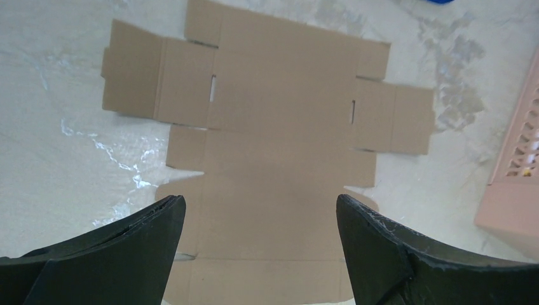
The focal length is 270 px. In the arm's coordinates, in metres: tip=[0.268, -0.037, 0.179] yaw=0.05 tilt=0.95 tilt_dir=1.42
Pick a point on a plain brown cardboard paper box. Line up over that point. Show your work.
Plain brown cardboard paper box: at (274, 155)
Where the gripper would land: (227, 190)
Gap right in the picture ≈ 0.054 m
Gap up in the picture ≈ 0.040 m
Picture right, in the arm's axes = (cos(yaw), sin(yaw)) = (cos(0.05), sin(0.05)) = (0.999, 0.050)
Picture up, in the arm's axes = (-sin(yaw), cos(yaw)) = (-0.050, 0.999)
Move = gap right × picture right + gap up × picture up = 0.054 × (0.999, 0.050) + 0.040 × (-0.050, 0.999) = (0.052, 0.043) m
Target = tip + move = (0.268, -0.037) + (0.052, 0.043) = (0.320, 0.006) m
Length of the move = √(0.052² + 0.043²) = 0.067 m
Already lined up (within 0.02 m)? 0.067 ≥ 0.02, so no
